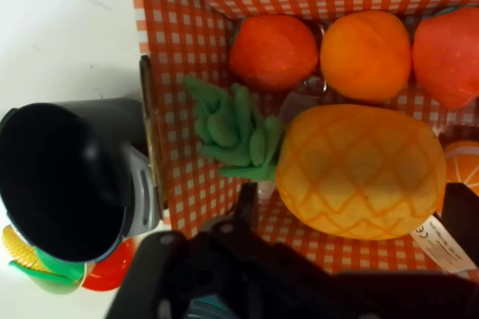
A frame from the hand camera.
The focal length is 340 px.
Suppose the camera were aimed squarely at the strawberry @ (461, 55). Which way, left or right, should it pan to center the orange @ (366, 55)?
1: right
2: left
2

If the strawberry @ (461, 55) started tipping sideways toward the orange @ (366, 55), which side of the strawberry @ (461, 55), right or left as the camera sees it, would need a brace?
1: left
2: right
1

